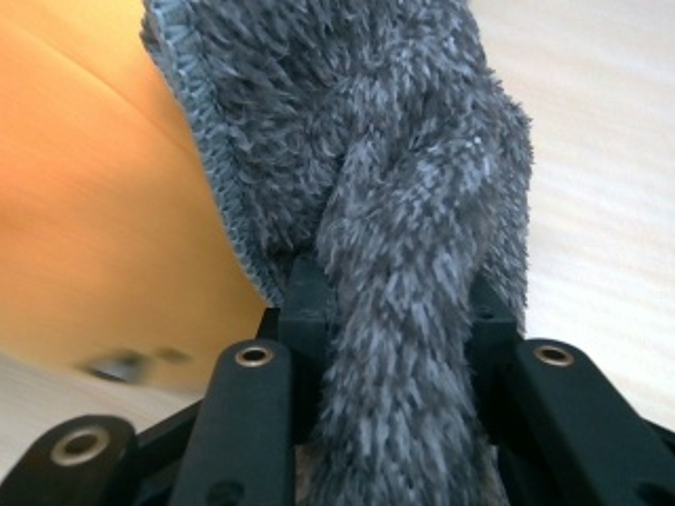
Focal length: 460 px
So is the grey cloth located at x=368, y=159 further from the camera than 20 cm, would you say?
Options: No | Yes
No

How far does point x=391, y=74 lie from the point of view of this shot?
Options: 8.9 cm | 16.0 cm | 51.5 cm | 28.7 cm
8.9 cm

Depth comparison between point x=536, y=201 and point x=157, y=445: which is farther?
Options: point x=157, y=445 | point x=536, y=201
point x=536, y=201

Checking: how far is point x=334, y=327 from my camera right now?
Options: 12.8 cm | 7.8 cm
7.8 cm

